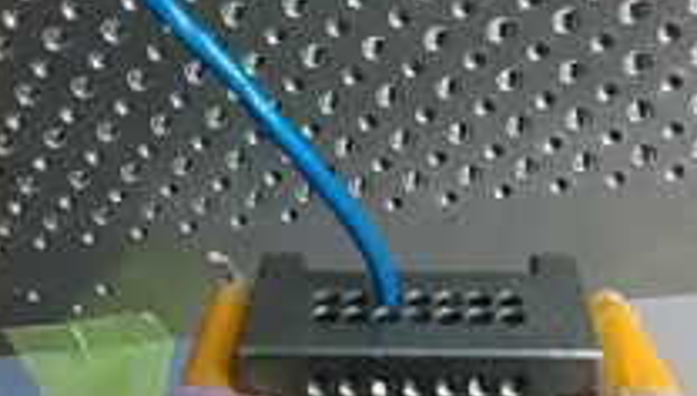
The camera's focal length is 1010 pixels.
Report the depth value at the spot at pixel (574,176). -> 350 millimeters
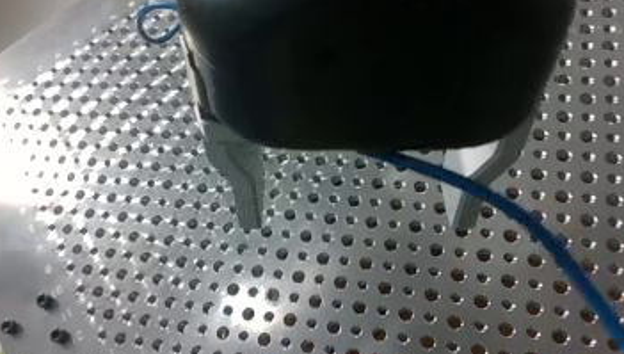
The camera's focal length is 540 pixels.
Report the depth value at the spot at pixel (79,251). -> 398 millimeters
